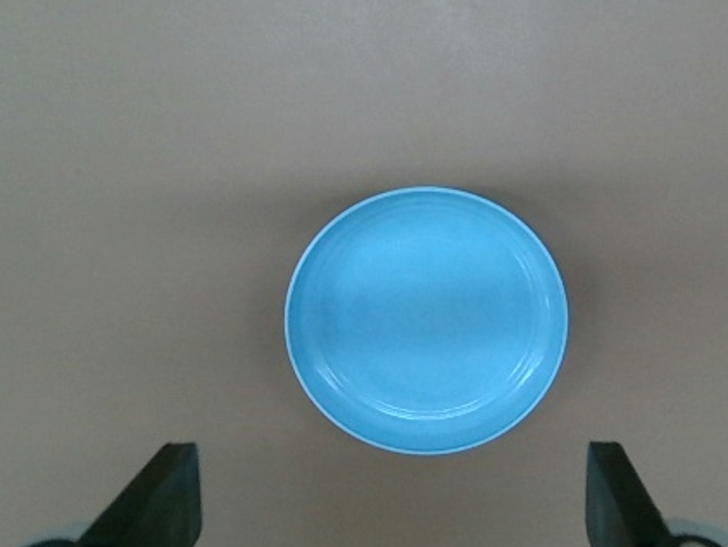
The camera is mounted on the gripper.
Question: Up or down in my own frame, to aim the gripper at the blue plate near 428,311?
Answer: down

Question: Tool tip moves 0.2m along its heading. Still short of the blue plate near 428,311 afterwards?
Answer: yes

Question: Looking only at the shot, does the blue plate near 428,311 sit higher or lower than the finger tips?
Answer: higher

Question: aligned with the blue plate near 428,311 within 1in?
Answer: no

